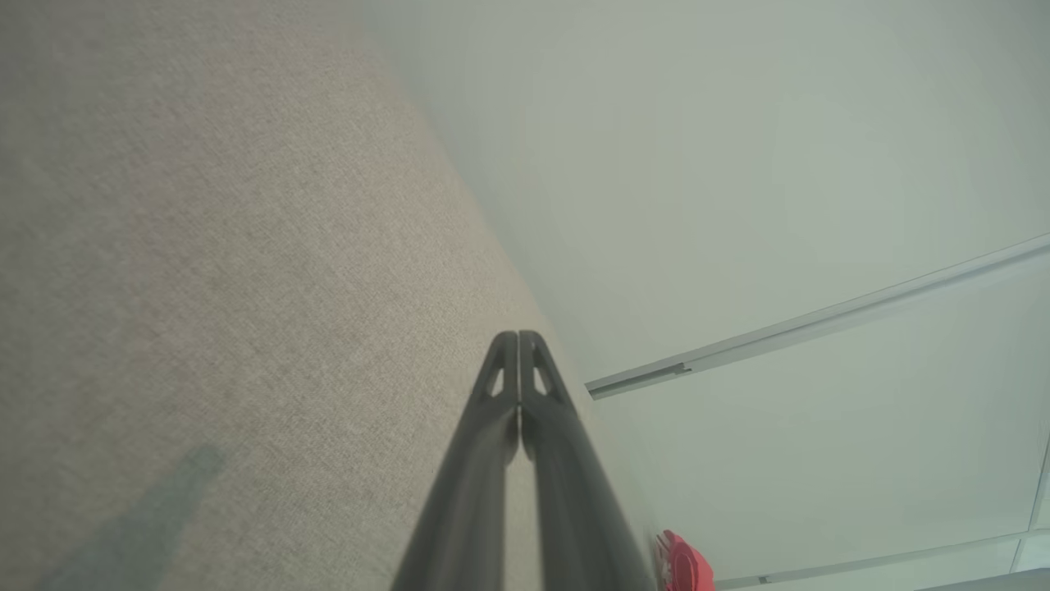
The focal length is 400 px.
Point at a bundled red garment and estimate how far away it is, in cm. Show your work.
Position in the image: (687, 569)
Opposite edges: (664, 564), (703, 558)
Apparent size = √((703 - 664)² + (564 - 558)²) = 39 px
Real size ≈ 5.3 cm
Distance = focal length × real size / apparent size = 400 × 5.3 / 39 = 54.4 cm
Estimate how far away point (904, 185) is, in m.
0.653
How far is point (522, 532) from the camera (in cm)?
26.7
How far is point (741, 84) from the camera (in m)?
0.598
